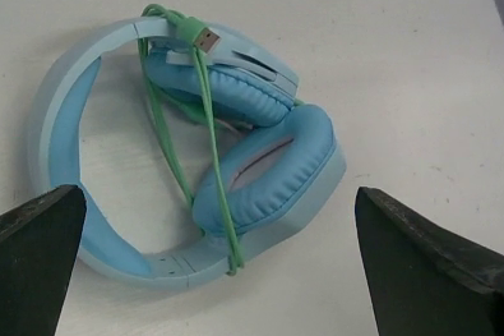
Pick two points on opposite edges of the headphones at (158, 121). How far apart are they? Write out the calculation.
True span ≈ 17.5 cm
Opposite edges: (96, 32), (253, 257)
Apparent span = √((253 − 96)² + (257 − 32)²) = 274 px
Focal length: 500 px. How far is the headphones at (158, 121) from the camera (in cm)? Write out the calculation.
Distance = focal length × true span / apparent span = 500 × 17.5 / 274 = 31.9 cm
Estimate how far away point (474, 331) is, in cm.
7.5
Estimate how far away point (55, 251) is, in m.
0.130
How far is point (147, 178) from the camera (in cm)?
37.0
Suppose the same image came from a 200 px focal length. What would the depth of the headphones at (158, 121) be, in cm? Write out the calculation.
Distance = focal length × true span / apparent span = 200 × 17.5 / 274 = 12.8 cm
